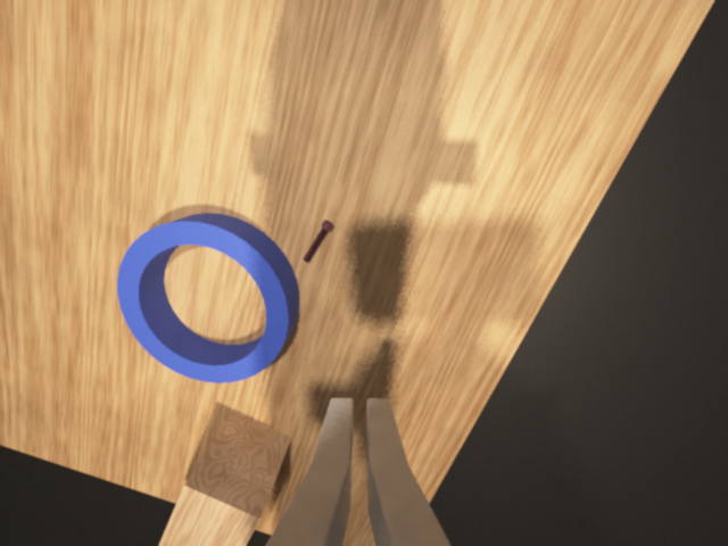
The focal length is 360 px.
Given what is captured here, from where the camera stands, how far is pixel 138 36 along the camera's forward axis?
0.599 ft

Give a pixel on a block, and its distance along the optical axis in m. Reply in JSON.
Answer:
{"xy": [228, 486], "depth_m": 0.213}

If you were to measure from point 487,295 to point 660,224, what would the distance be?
9.5 centimetres

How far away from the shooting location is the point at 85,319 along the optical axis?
24.5cm

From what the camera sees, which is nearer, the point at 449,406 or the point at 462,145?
the point at 462,145

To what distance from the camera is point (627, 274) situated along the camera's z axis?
19.9cm

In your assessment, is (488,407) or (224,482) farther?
(488,407)

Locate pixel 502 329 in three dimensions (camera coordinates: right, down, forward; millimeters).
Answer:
(83, 34, 216)

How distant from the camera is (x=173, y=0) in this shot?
0.17 metres

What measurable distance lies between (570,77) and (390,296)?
142 millimetres

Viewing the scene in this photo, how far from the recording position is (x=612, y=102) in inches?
6.73

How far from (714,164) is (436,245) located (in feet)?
0.46

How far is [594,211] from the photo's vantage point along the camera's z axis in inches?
7.41

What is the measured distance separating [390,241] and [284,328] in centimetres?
7.8

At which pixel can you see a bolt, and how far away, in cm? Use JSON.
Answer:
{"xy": [317, 241], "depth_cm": 20.5}

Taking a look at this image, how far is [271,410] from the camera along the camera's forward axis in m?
0.26

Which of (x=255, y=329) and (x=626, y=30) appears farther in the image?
(x=255, y=329)

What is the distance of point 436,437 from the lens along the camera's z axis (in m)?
0.25

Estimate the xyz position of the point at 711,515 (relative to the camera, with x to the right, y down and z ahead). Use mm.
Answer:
(242, 169, 249)
